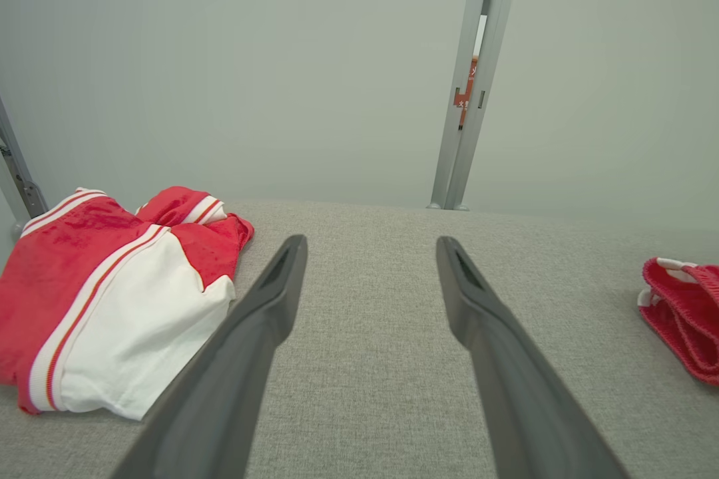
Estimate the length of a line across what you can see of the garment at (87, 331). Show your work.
Actual size ≈ 22.1 cm
Opposite edges: (39, 412), (176, 186)
Apparent size = √((176 - 39)² + (412 - 186)²) = 264 px
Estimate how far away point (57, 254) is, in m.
0.23
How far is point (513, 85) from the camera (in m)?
0.66
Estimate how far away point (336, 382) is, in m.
0.22
